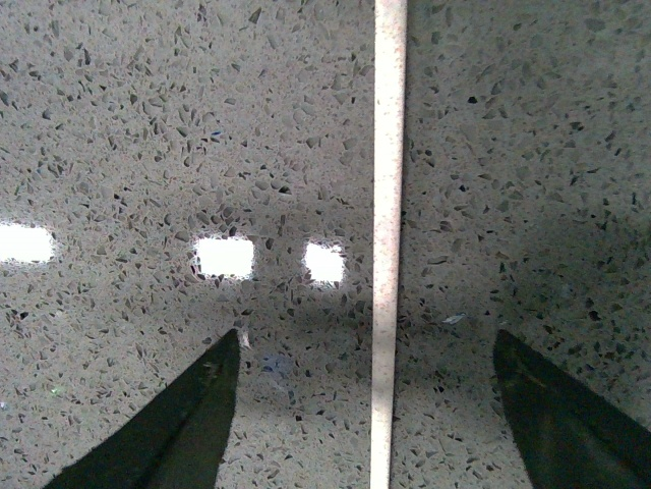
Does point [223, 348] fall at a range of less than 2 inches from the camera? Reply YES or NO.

NO.

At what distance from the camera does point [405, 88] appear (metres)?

0.094 metres.

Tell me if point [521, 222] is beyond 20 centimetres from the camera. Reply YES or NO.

NO.

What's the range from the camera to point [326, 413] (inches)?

4.6 inches.

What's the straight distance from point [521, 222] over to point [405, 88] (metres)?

0.043 metres.

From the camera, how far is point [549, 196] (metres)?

0.096 metres.

